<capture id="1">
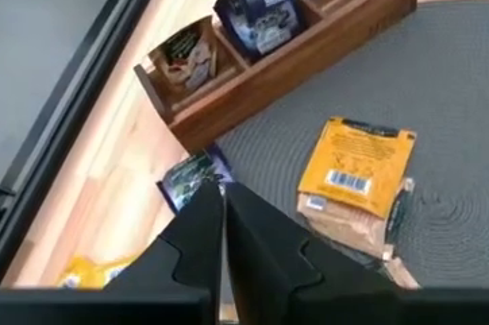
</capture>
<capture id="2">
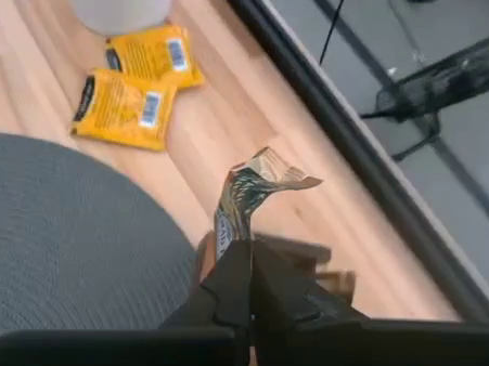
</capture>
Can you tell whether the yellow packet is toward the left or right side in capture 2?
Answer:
Left.
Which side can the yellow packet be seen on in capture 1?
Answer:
Right.
